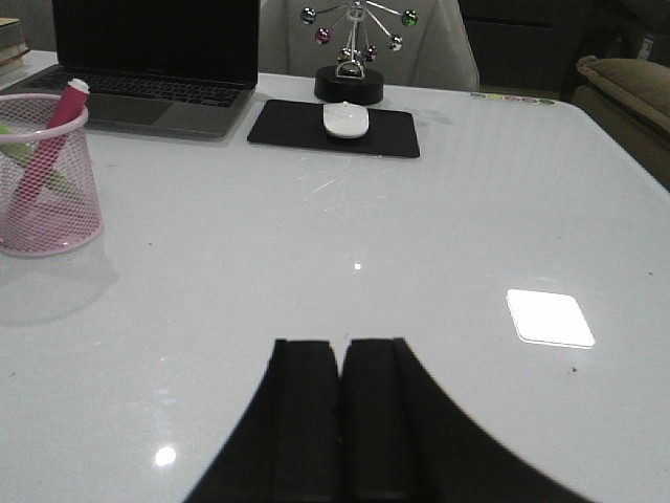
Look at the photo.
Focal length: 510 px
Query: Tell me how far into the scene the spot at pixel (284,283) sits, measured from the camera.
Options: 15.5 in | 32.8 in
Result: 15.5 in
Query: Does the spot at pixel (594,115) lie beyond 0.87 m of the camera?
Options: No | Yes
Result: Yes
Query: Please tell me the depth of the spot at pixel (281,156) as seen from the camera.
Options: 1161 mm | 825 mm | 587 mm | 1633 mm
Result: 587 mm
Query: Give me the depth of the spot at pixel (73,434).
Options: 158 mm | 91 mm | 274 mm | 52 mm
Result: 274 mm
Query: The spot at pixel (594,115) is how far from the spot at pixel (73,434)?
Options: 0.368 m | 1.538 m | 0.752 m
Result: 1.538 m
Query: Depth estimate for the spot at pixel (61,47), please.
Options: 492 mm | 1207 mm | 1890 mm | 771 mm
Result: 771 mm
